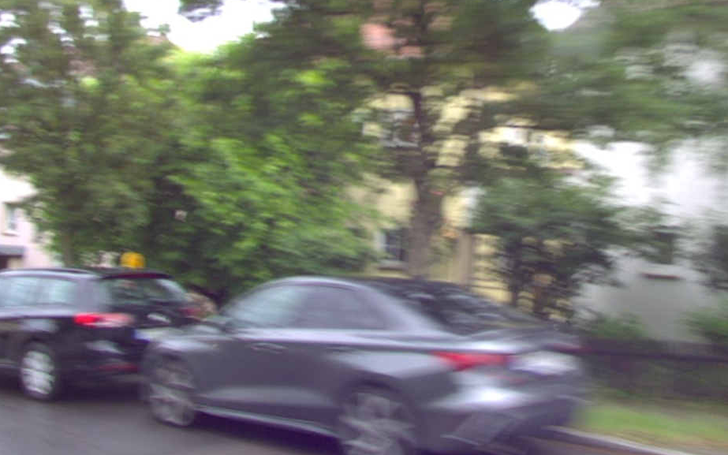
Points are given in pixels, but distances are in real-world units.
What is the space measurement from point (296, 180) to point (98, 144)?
432cm

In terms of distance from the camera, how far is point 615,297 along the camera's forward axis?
17.1 meters

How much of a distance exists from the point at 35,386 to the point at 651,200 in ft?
41.8

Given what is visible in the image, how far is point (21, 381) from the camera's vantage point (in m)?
8.90

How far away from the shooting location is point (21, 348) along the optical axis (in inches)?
356

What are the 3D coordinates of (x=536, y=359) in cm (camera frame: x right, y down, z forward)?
(122, 91, 545)

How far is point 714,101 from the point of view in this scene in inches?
332

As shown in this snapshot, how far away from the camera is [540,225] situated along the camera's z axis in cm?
1366

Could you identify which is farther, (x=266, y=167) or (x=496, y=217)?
(x=266, y=167)

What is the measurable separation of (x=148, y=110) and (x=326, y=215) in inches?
195

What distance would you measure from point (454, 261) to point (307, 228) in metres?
5.03

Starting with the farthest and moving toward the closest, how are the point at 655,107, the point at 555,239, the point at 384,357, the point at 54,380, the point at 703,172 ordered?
the point at 703,172 > the point at 555,239 > the point at 54,380 > the point at 655,107 > the point at 384,357

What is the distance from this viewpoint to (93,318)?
8486 millimetres

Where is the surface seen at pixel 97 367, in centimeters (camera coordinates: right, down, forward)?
(-281, 144, 834)

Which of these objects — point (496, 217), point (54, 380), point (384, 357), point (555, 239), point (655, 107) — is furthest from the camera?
point (496, 217)

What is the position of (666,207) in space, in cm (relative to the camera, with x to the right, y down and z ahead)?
(638, -39, 1639)

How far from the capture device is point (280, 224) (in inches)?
650

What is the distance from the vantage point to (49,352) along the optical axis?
28.5 feet

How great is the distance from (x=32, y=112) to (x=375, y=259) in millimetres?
7379

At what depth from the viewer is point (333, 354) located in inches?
231

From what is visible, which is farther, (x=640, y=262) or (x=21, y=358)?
(x=640, y=262)

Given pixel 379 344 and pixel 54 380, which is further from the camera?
pixel 54 380

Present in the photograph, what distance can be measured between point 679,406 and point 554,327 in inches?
222
